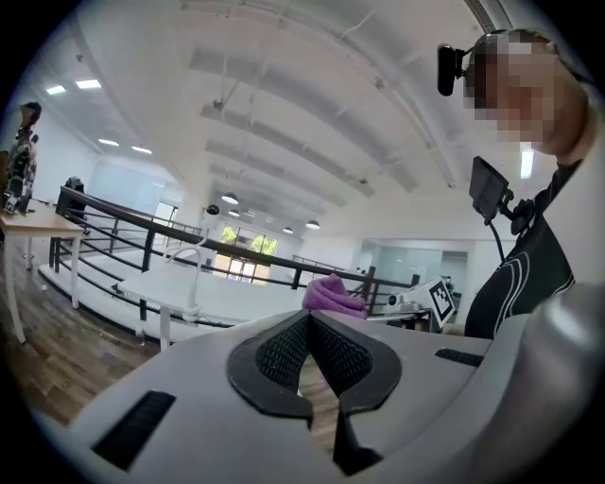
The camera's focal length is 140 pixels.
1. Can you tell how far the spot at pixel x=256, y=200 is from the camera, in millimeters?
7133
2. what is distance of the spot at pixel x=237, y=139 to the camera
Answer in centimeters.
349.8
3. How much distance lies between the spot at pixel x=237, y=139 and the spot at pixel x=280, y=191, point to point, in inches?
116.9
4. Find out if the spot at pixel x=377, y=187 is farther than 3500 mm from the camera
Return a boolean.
true
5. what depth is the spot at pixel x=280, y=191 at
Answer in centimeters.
623.4
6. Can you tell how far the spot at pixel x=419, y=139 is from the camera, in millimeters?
1997
